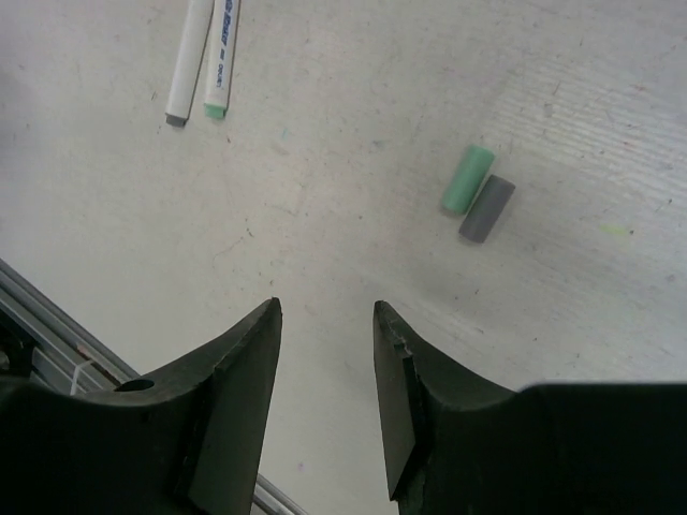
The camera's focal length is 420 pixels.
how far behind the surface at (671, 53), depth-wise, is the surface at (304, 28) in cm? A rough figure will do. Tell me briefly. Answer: Roughly 6 cm farther from the camera.
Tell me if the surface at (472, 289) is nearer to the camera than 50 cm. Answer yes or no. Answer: Yes.
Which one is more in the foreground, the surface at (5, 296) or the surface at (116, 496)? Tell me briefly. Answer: The surface at (116, 496).
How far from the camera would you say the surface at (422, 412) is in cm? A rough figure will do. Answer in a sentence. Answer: I'd say 6 cm.
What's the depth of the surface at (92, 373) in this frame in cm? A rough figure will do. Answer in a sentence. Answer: It's roughly 36 cm from the lens.
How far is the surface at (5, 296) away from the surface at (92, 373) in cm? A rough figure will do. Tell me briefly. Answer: Best guess: 13 cm.
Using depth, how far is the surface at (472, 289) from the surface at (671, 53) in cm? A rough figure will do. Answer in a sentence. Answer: I get 12 cm.
